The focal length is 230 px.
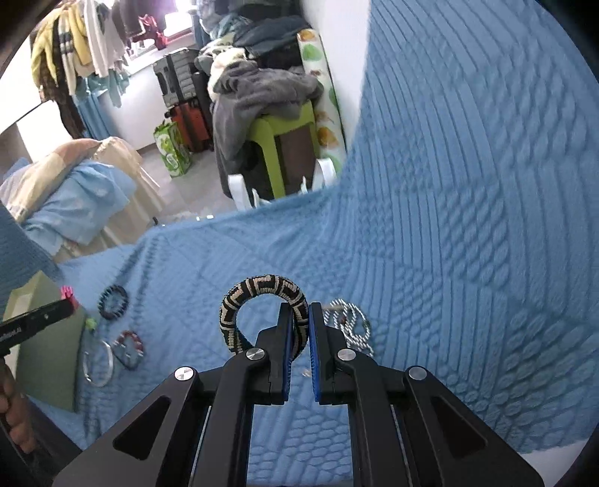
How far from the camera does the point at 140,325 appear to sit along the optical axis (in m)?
0.222

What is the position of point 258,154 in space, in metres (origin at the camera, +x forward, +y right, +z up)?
(0.780, -0.141, 0.346)

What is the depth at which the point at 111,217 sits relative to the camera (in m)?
0.599

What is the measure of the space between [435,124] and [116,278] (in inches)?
16.29

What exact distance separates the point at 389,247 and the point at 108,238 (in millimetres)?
819

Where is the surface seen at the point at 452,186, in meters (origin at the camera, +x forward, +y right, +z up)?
(0.117, 0.097, 0.040)

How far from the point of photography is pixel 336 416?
0.157 meters

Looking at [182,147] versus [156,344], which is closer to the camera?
[156,344]

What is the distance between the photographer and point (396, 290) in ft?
0.626

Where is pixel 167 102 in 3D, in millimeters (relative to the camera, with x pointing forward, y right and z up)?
(1139, -879, 1000)

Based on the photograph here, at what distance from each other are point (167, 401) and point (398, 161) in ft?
0.706

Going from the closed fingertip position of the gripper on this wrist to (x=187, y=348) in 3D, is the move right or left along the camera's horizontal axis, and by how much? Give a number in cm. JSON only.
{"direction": "left", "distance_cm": 11.6}

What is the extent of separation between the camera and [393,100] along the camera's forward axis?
154 mm

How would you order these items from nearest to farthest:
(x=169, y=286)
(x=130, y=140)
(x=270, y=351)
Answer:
1. (x=270, y=351)
2. (x=169, y=286)
3. (x=130, y=140)

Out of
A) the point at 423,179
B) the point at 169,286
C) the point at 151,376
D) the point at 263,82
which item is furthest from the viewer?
the point at 263,82

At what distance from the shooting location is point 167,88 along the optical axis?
3.473 ft

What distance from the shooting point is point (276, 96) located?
48.3 cm

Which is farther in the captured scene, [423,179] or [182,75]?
[182,75]

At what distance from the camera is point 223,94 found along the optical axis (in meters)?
0.573

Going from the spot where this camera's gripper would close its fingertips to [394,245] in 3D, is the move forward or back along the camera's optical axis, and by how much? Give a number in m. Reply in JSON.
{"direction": "forward", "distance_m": 0.069}

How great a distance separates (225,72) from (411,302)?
77.3cm

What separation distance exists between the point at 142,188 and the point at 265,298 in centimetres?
84.1

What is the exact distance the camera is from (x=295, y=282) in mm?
253

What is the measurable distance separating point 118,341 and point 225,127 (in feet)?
1.919

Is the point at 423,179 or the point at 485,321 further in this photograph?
the point at 423,179

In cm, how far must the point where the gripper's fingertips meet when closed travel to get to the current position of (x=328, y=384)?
6.6

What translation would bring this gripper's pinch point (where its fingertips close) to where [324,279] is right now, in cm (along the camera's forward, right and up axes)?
(12.2, 2.8, 0.3)
